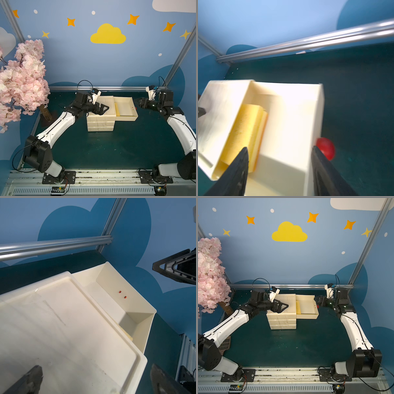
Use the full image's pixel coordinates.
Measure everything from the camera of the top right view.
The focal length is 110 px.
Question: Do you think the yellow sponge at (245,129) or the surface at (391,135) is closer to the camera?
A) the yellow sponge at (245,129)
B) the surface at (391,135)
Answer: A

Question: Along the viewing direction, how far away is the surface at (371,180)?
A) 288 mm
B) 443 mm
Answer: A

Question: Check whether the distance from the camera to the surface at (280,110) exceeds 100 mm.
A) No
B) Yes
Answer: B

